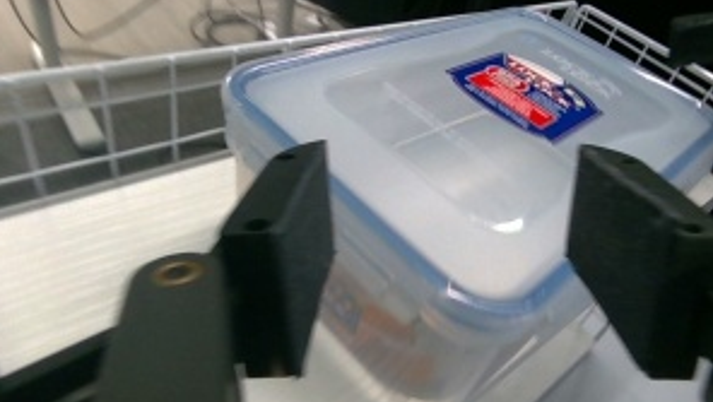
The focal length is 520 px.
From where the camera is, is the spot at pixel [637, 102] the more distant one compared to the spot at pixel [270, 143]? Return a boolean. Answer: true
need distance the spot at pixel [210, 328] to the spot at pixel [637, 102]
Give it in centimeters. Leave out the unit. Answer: 22.7
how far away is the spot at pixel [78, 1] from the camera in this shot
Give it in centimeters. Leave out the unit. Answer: 198.7
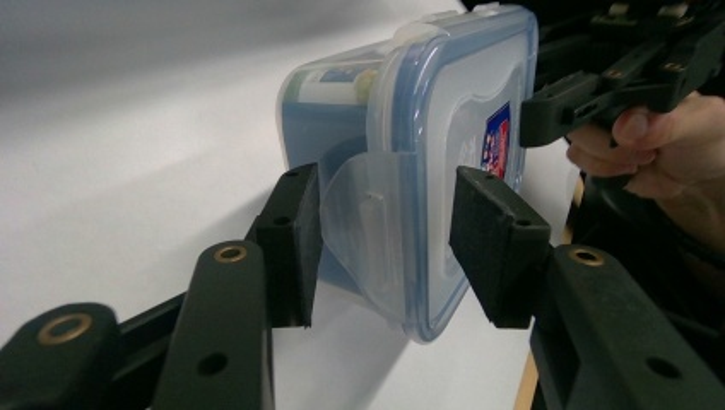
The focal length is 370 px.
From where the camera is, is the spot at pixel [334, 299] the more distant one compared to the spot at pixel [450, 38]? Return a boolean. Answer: true
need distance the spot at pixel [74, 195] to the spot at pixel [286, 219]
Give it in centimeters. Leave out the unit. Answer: 7.9
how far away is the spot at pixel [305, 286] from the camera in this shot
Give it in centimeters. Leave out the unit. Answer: 8.3
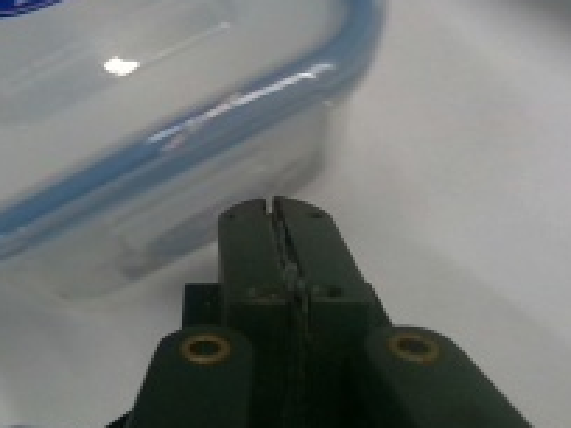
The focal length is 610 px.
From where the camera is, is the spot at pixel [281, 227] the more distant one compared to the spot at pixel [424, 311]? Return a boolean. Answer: false
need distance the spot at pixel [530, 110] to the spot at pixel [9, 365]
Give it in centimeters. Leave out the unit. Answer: 13.4
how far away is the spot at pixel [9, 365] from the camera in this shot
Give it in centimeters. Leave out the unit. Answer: 13.0
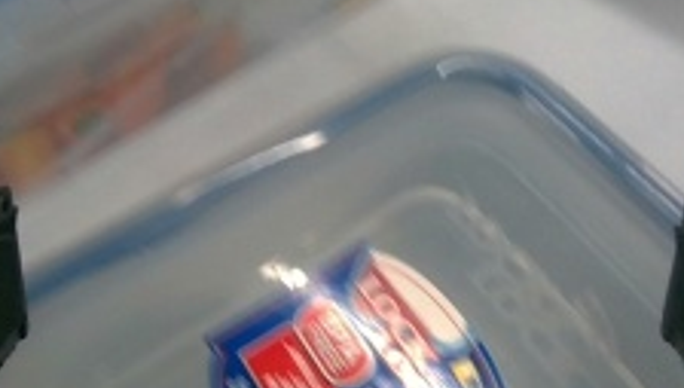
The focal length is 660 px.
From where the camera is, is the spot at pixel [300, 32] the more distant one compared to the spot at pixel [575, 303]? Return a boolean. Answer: true
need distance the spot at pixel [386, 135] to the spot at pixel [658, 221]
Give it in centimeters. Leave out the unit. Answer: 7.1
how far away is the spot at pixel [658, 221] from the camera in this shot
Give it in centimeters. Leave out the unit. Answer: 17.3
